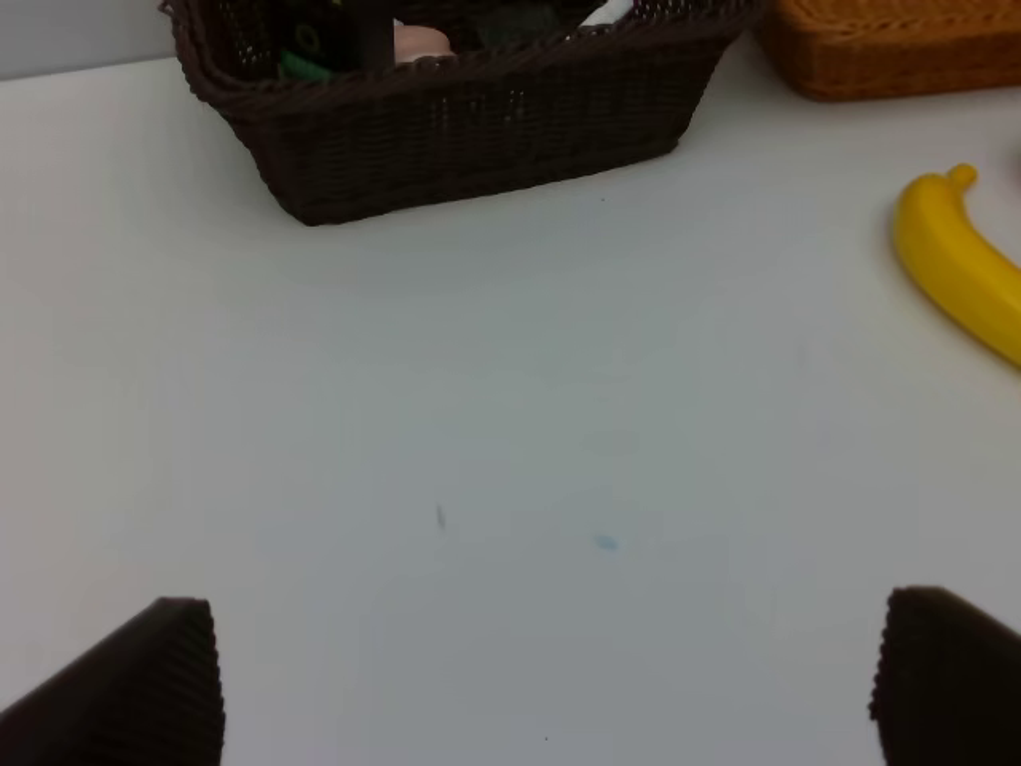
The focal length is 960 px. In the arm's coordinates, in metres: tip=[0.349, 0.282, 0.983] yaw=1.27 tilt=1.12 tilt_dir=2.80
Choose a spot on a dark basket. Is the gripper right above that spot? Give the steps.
Dark basket: at (465, 130)
Where the gripper would land: below the image
Offset right in the image ≈ -0.014 m
Offset up in the image ≈ 0.339 m
Image right, in the arm's axes = (cos(yaw), sin(yaw)) = (cos(1.27), sin(1.27)) = (0.296, 0.955)
Image up, in the arm's axes = (-sin(yaw), cos(yaw)) = (-0.955, 0.296)
Move = offset right * image right + offset up * image up = -0.014 * (0.296, 0.955) + 0.339 * (-0.955, 0.296) = (-0.328, 0.087) m
Target = tip + move = (0.349, 0.282) + (-0.328, 0.087) = (0.021, 0.369) m
Distance to move = sqrt((-0.328)^2 + 0.087^2) = 0.339 m
Lined up (within 0.02 m)? 0.339 >= 0.02, so no
